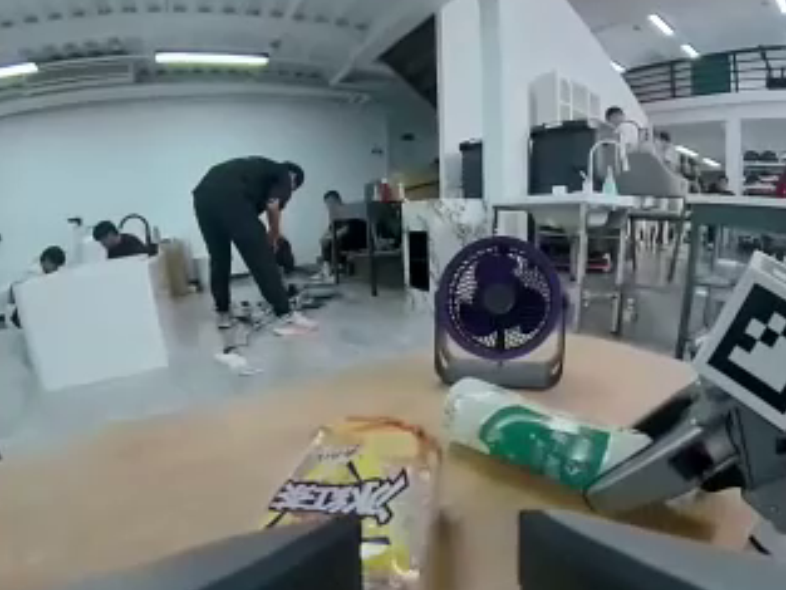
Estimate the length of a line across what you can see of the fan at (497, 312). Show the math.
Physical size ≈ 15.2 cm
Endpoints: (438, 312), (563, 312)
Apparent size = 563 - 438 = 125 px
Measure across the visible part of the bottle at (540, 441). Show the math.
Physical size ≈ 5.0 cm
Endpoints: (532, 467), (551, 410)
Apparent size = √((551 - 532)² + (467 - 410)²) = 60 px
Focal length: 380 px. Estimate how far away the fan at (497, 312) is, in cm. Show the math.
Depth = focal length · physical size / apparent size = 380 · 15.2 / 125 = 46.2 cm
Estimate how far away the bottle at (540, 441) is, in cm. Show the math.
Depth = focal length · physical size / apparent size = 380 · 5.0 / 60 = 31.7 cm
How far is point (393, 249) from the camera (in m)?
3.699
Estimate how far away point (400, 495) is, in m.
0.190
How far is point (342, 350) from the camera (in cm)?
202.7
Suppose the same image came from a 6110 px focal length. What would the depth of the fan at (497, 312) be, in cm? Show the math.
Depth = focal length · physical size / apparent size = 6110 · 15.2 / 125 = 743.0 cm
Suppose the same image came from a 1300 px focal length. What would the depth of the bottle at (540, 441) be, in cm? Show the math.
Depth = focal length · physical size / apparent size = 1300 · 5.0 / 60 = 108.3 cm
